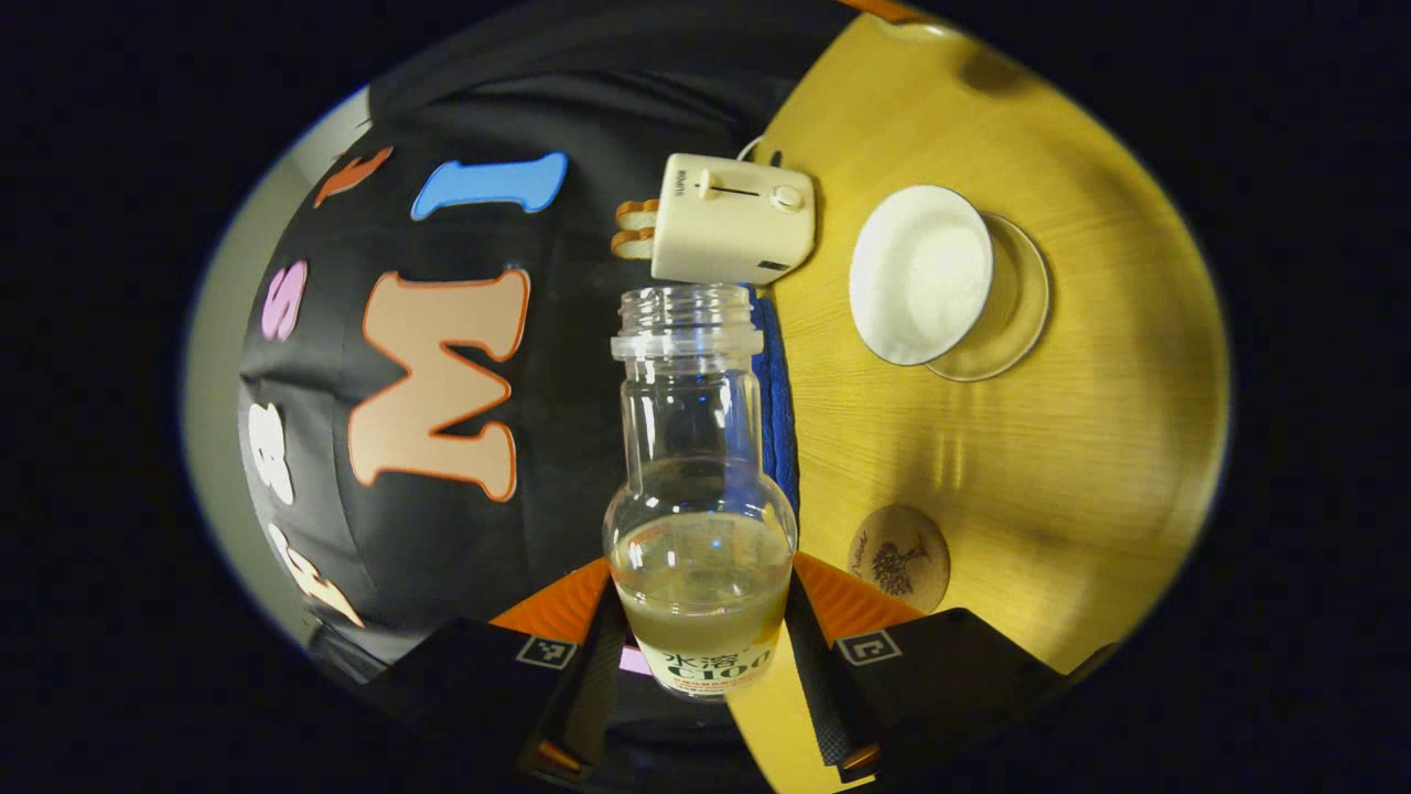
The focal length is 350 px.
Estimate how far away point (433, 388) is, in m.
0.411
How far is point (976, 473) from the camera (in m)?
0.146
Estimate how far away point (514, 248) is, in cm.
43.7
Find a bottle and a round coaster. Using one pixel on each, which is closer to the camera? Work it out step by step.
Bottle: at (698, 522), depth ≈ 9.0 cm
Round coaster: at (1001, 338), depth ≈ 12.3 cm
Comparison: 9.0 < 12.3
Answer: bottle
